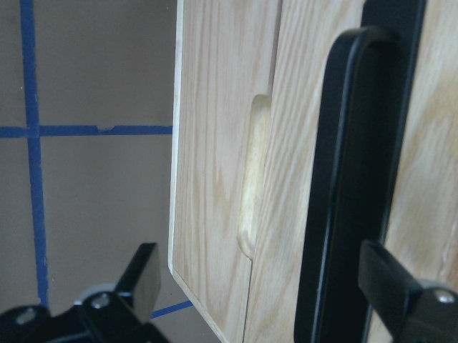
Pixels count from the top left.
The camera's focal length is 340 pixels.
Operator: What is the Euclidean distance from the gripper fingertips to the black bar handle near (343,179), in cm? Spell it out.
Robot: five centimetres
